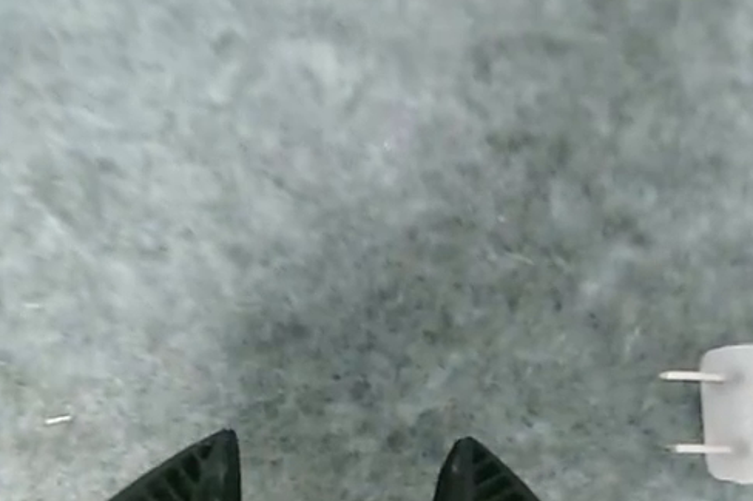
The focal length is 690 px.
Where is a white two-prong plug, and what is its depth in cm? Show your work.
Position in the image: (736, 413)
Opposite edges: (719, 349), (719, 478)
Size in pixels = 478 - 349 = 129 px
Actual size ≈ 2.4 cm
Depth = focal length × actual size / size in pixels = 690 × 2.4 / 129 = 12.8 cm
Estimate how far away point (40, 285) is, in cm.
13.3
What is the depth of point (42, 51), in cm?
12.9
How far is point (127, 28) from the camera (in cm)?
12.9
